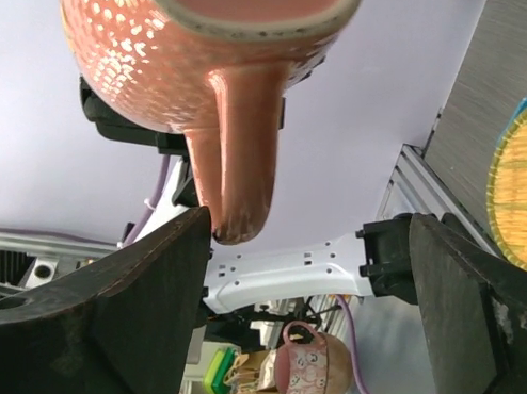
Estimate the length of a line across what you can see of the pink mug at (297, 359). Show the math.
True span ≈ 10.3 cm
Edge pixels: (275, 359), (328, 359)
Apparent span = 328 − 275 = 53 px
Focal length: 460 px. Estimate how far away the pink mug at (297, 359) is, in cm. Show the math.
Depth = focal length × true span ÷ apparent span = 460 × 10.3 ÷ 53 = 89.4 cm
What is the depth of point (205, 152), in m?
0.150
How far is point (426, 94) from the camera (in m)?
0.793
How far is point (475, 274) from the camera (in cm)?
9.2
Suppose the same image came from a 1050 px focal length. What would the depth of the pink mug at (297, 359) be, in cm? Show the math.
Depth = focal length × true span ÷ apparent span = 1050 × 10.3 ÷ 53 = 204.1 cm
